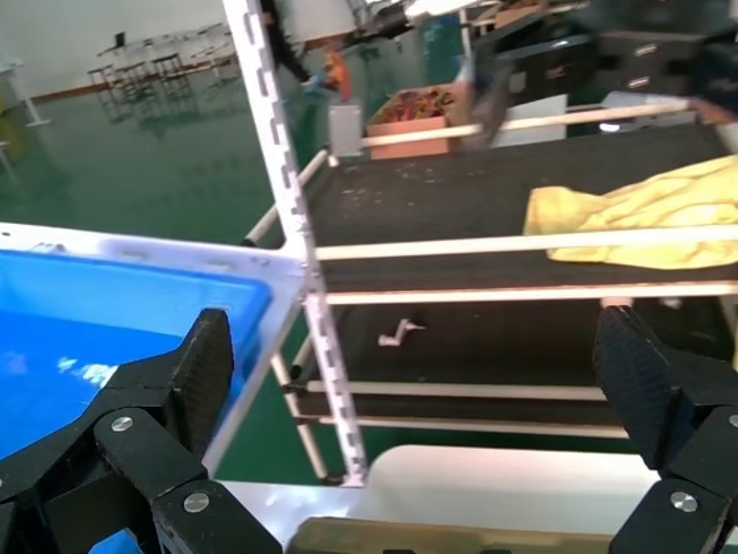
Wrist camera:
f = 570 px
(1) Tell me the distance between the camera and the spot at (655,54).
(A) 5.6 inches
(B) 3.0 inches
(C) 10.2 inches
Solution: C
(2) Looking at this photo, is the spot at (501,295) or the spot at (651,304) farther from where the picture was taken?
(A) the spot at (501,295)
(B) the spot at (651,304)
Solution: B
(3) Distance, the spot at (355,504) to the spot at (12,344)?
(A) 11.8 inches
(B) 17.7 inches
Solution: B
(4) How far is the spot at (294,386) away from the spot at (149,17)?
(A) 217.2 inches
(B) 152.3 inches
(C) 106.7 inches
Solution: A
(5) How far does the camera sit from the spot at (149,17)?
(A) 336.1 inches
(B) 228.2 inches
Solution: B
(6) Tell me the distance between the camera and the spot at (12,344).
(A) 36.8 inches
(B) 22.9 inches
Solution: B
